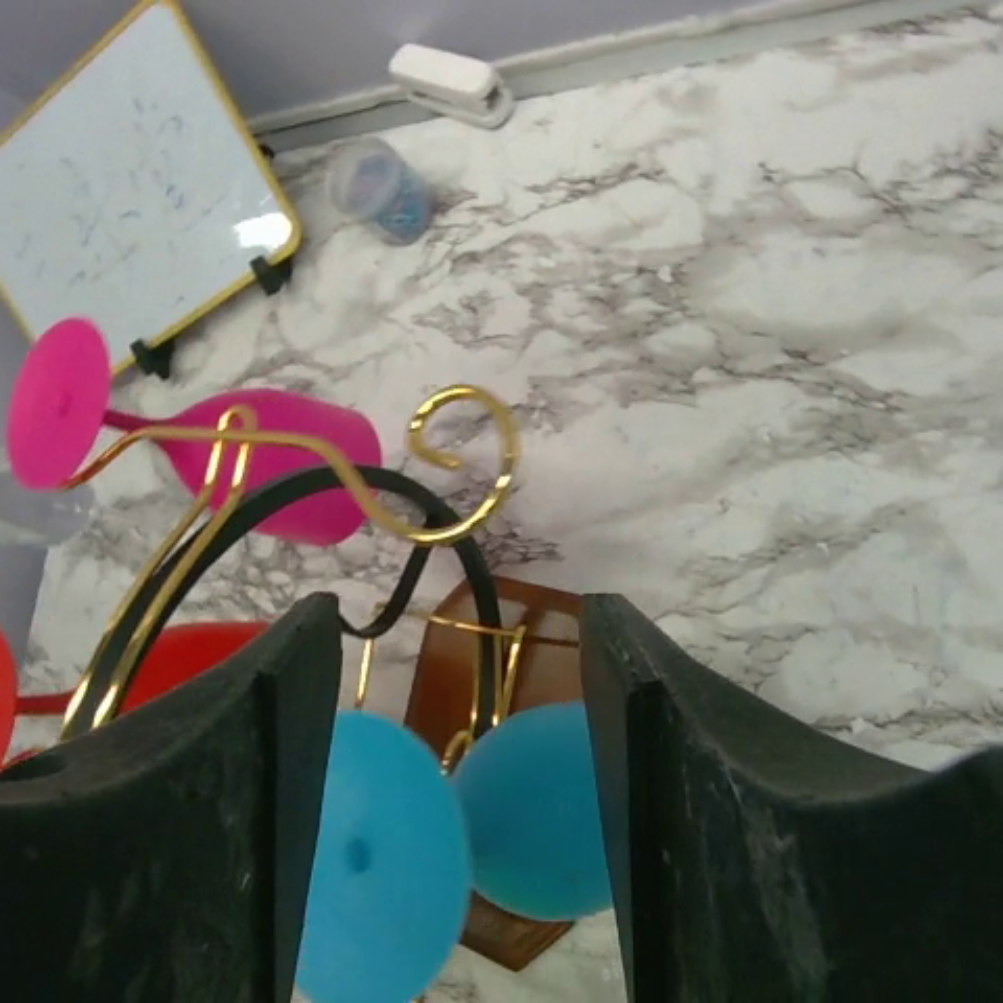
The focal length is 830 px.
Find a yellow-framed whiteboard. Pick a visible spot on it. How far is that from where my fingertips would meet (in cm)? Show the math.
Where the fingertips would meet: pixel (461, 606), depth ≈ 14.9 cm
Yellow-framed whiteboard: pixel (122, 207), depth ≈ 67.9 cm
Ahead = object depth − fingertip depth = 67.9 − 14.9 = 53.0 cm
Right of the fingertips ≈ -30.7 cm
Down from the fingertips ≈ -26.6 cm
Straight-line distance = √(ahead² + right² + down²) = √(53.0² + (-30.7)² + (-26.6)²) = 66.8 cm
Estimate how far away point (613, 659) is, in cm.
11.6
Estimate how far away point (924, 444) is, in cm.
41.5
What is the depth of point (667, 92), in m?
0.53
